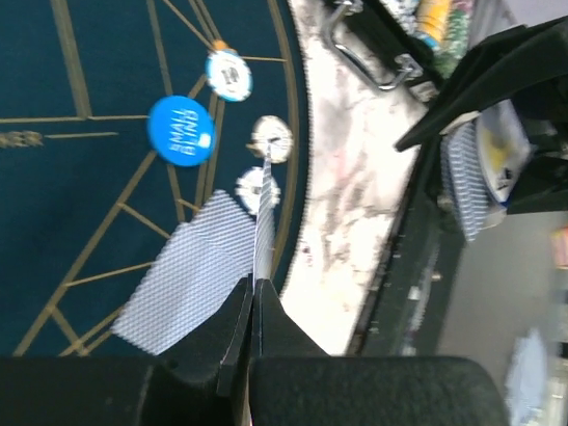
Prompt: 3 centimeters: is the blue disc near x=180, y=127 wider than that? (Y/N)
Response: Y

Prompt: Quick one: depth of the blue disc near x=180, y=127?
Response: 28.9 centimeters

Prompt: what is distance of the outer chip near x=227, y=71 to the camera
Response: 32.0 centimeters

